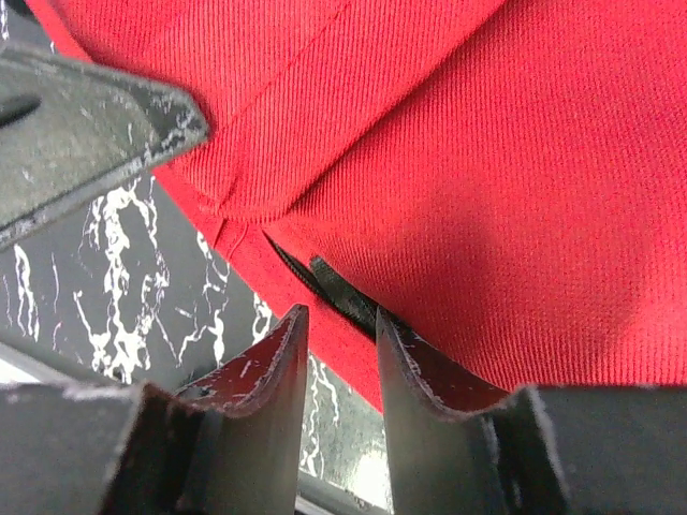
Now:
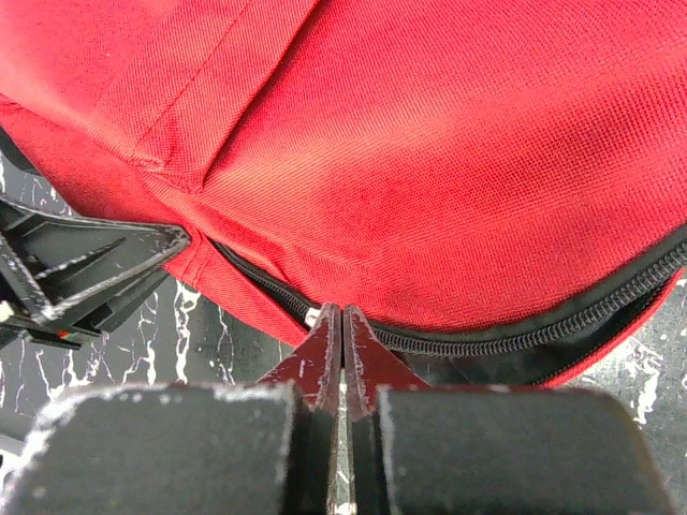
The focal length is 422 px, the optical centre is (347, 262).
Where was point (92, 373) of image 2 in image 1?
[144, 330]
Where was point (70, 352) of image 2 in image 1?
[115, 301]
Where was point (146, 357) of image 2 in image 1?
[212, 328]
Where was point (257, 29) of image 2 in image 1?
out of view
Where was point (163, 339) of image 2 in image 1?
[236, 312]
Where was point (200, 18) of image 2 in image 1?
out of view
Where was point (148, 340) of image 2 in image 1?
[216, 309]
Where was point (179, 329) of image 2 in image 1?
[258, 306]
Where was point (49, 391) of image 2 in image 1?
[92, 336]
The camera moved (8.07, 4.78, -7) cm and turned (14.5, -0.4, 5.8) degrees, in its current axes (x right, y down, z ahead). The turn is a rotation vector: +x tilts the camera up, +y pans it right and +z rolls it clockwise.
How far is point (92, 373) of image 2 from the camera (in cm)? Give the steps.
Same point in image 1: (144, 330)
Lens distortion: small
Without the rotation = (144, 330) rotated by (-14.5, 0.4, -5.8) degrees = (145, 469)
Shift in y = 469 - 373 = 96 px
Pixels from centre = 469 - 262 = 207 px
Depth = (focal length * move down - pixels from centre * move ahead) / shift = (422 * 4.78 - 207 * (-7)) / 96 = (2017.16 - (-1449)) / 96 = 3466.16 / 96 = 36.1 cm
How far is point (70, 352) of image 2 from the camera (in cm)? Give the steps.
Same point in image 1: (115, 301)
Lens distortion: small
Without the rotation = (115, 301) rotated by (-14.5, 0.4, -5.8) degrees = (115, 439)
Shift in y = 439 - 352 = 87 px
Pixels from centre = 439 - 262 = 177 px
Depth = (focal length * move down - pixels from centre * move ahead) / shift = (422 * 4.78 - 177 * (-7)) / 87 = (2017.16 - (-1239)) / 87 = 3256.16 / 87 = 37.4 cm
